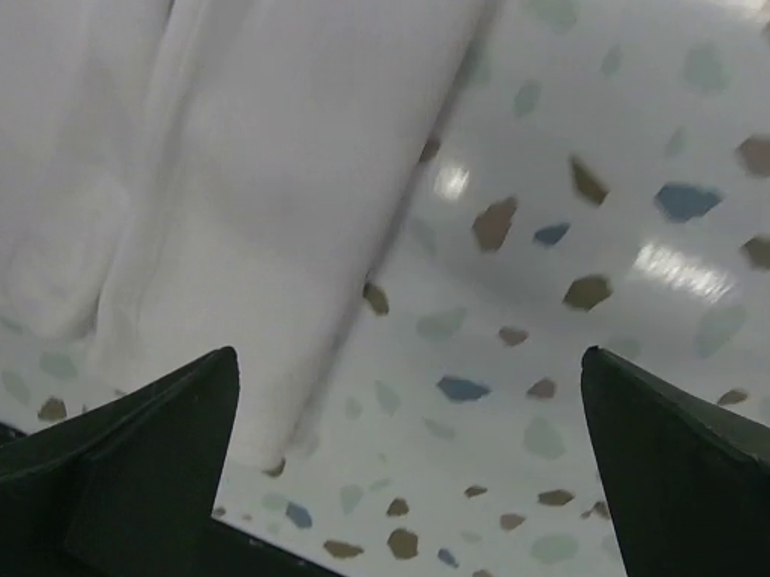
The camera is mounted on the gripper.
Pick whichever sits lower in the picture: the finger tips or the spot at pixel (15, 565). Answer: the spot at pixel (15, 565)
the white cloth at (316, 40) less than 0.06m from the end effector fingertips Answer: no
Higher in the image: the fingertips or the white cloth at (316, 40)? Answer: the white cloth at (316, 40)
